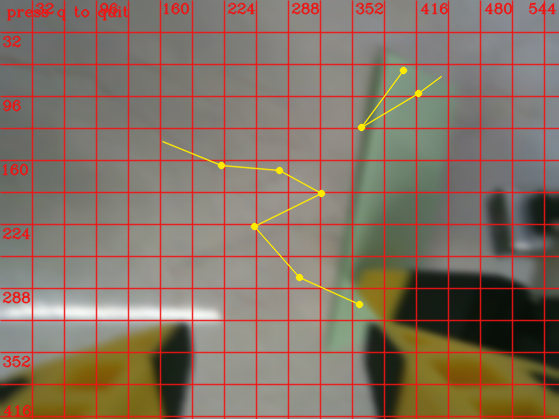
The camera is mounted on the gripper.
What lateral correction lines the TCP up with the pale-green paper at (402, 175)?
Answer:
9 cm to the right
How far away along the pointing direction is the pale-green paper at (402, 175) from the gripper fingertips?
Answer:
16 cm
